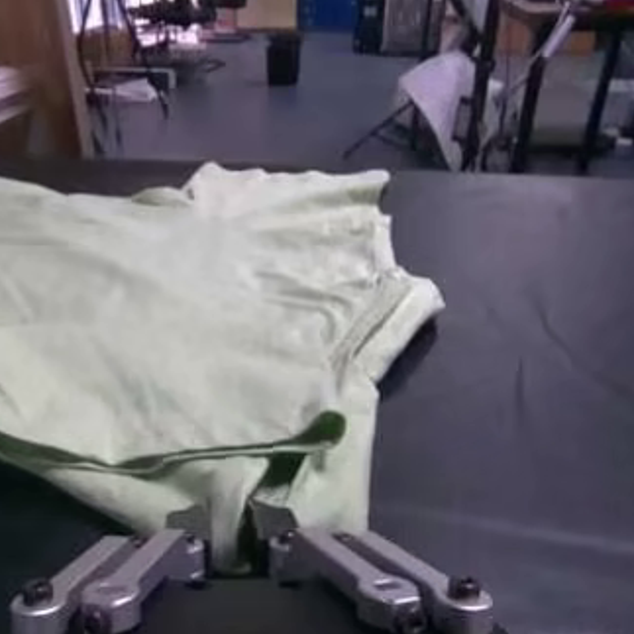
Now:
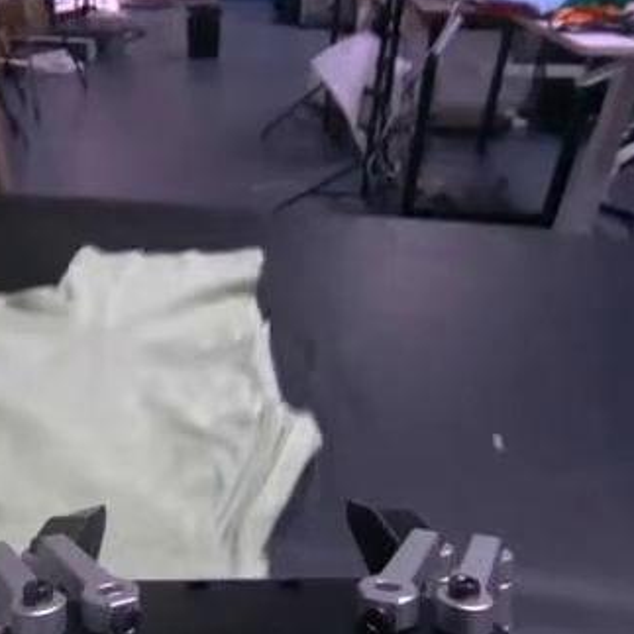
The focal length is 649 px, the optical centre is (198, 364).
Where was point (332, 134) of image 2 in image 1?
[420, 154]
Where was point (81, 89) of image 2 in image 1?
[162, 114]
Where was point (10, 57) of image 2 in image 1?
[94, 87]
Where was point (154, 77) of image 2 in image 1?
[234, 103]
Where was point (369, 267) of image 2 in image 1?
[539, 223]
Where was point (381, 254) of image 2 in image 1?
[550, 210]
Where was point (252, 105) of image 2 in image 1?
[334, 127]
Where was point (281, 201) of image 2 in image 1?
hidden
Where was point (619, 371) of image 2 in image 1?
out of view
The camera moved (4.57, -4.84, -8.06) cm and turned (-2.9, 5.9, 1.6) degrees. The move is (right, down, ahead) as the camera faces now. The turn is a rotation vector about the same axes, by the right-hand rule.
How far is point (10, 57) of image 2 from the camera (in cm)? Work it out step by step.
Same point in image 1: (94, 87)
Lens distortion: small
Without the rotation = (94, 87) rotated by (2.9, -5.9, -1.6) degrees = (12, 44)
Shift in y = 44 - 57 = -13 px
Pixels from centre = 44 - 364 = -320 px
Depth = (focal length × move down - pixels from centre × move ahead) / shift = (649 × (-4.84) - (-320) × (-8.06)) / (-13) = (-3141.16 - 2579.2) / (-13) = -5720.36 / (-13) = 440.0 cm
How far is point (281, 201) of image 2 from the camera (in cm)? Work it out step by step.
Same point in image 1: hidden, so can't triangulate
Depth ≈ 265.5 cm
